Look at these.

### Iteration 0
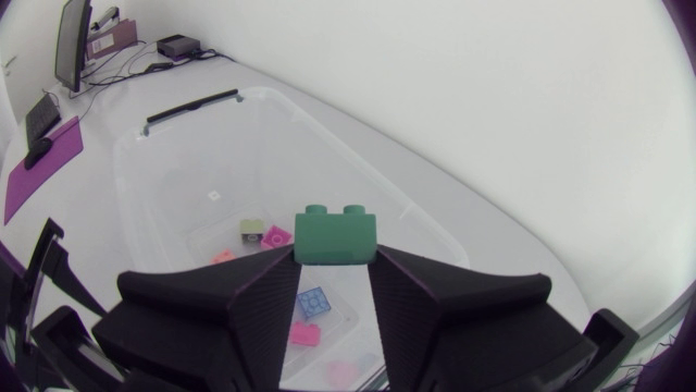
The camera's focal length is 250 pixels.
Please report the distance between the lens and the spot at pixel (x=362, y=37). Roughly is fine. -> About 47 cm.
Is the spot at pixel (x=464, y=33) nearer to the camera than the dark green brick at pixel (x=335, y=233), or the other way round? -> The dark green brick at pixel (x=335, y=233).

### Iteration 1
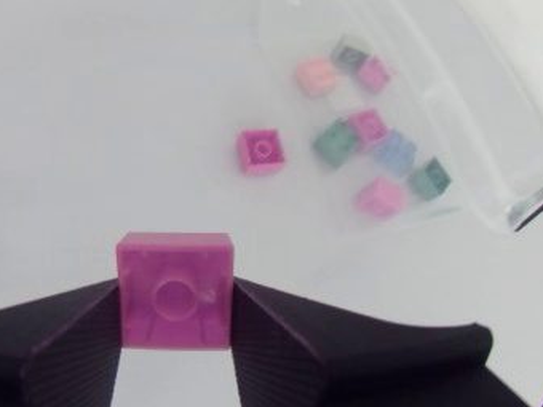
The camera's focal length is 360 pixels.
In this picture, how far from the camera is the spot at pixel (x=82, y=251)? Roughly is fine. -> About 24 cm.
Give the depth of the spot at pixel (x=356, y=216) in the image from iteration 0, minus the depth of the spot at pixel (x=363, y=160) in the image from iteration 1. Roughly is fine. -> -24 cm.
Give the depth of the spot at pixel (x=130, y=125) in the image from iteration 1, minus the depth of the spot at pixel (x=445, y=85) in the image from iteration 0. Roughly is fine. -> -15 cm.
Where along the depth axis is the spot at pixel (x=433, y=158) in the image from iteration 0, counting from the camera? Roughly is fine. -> About 54 cm.
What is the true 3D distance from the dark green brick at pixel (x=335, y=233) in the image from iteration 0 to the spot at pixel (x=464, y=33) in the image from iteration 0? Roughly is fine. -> About 45 cm.
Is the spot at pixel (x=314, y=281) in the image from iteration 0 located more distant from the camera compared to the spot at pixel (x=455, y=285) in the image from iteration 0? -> Yes.
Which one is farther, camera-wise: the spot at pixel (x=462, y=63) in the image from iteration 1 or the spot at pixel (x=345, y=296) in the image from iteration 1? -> The spot at pixel (x=462, y=63) in the image from iteration 1.
